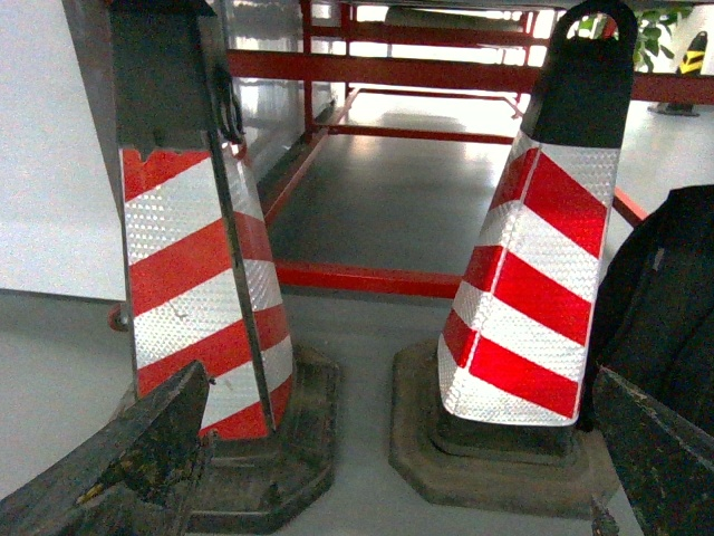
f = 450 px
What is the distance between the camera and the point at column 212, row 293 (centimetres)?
Roughly 53.4 centimetres

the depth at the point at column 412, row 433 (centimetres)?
Roughly 75.5 centimetres

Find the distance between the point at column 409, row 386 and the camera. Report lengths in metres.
Roughly 0.849 metres

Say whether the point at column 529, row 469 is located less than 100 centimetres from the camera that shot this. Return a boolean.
True

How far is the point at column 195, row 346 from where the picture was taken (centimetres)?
Roughly 56.6 centimetres

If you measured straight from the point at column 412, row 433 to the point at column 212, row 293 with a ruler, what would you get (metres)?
Roughly 0.423 metres

